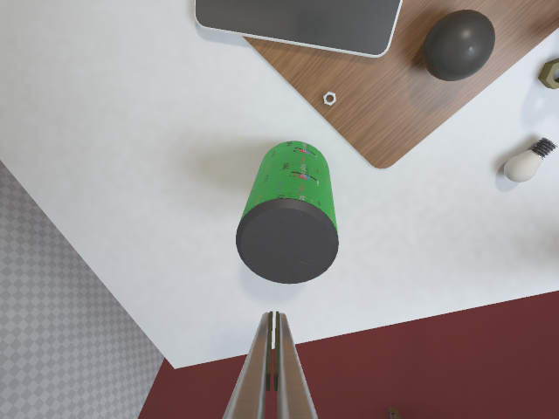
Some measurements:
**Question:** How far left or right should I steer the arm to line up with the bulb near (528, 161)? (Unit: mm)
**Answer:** 206 mm right or so.

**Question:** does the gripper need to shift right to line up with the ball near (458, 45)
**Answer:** yes

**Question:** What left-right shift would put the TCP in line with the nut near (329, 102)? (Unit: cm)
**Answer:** 4.1 cm right.

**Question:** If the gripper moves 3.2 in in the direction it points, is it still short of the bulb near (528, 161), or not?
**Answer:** yes

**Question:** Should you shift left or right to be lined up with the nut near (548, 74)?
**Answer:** Right for the nut near (548, 74).

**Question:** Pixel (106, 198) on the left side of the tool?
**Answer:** yes

